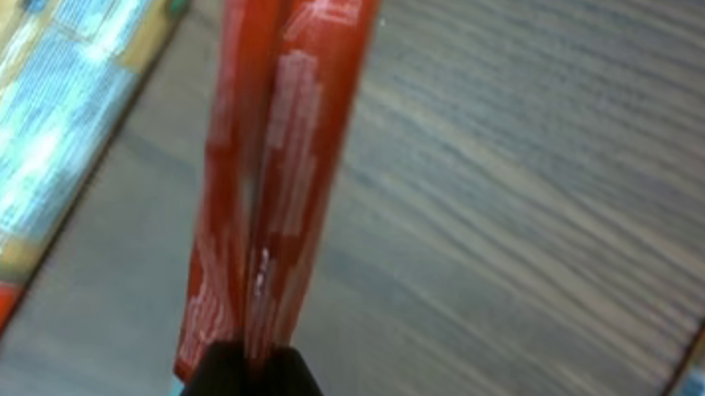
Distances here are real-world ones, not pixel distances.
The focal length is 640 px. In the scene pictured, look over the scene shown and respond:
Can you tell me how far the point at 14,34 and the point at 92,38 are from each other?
0.101ft

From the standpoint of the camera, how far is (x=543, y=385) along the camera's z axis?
11.38 inches

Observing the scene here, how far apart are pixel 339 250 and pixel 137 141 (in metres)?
0.10

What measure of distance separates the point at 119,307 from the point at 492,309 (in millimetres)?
159

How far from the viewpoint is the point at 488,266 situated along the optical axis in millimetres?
287

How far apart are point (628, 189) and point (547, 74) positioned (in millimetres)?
59

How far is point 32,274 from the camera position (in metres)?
0.27

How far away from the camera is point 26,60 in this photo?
0.769ft

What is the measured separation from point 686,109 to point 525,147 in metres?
0.07

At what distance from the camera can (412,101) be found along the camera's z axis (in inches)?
11.14

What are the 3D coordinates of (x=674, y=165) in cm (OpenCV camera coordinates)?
(13.5, -1.5, 29.4)

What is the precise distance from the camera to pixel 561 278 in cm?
28.9

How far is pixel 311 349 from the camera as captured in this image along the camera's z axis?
0.919 ft

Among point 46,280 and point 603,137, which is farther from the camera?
point 603,137

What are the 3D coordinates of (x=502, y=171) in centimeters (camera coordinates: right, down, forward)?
(6.3, -1.2, 28.7)

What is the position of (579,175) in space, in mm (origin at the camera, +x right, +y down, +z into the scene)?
(95, -11, 290)

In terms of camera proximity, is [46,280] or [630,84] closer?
[46,280]

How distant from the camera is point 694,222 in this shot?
0.29 m

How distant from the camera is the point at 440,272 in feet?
0.94

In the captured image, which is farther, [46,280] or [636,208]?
[636,208]

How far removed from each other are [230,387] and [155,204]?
0.21 metres
